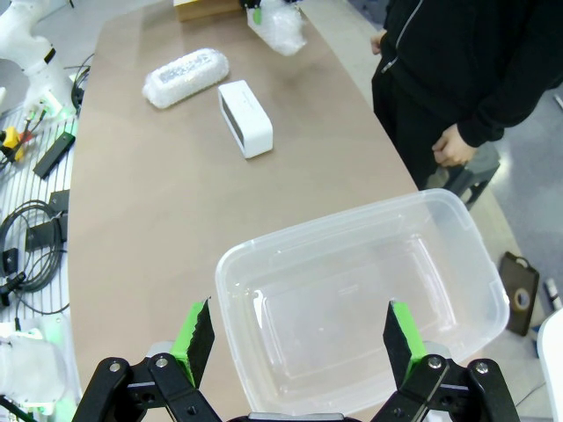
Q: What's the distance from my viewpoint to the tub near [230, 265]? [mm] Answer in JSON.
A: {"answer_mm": 348}
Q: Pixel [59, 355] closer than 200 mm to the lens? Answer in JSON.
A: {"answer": false}
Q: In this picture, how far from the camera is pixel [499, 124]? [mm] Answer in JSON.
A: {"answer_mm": 505}
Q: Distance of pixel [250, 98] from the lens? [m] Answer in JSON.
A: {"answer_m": 0.493}
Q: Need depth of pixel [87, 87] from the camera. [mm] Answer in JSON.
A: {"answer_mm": 631}
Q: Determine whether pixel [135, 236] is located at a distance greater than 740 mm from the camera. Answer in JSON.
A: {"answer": false}
